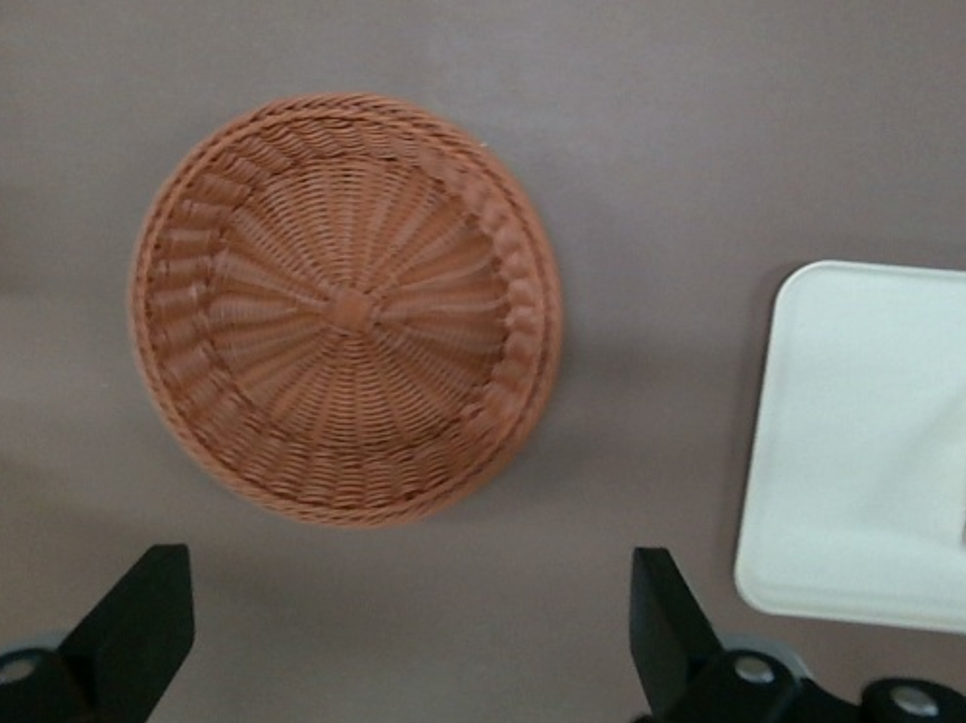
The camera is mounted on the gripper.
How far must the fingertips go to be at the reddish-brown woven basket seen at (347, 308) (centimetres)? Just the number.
38.7
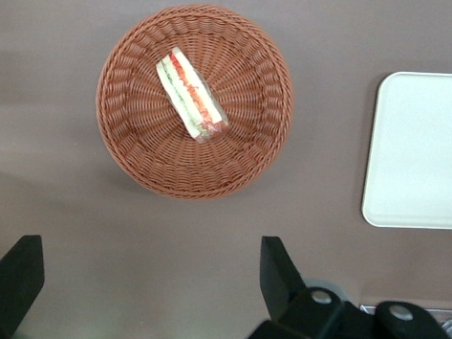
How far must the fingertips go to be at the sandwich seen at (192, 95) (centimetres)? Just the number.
35.3
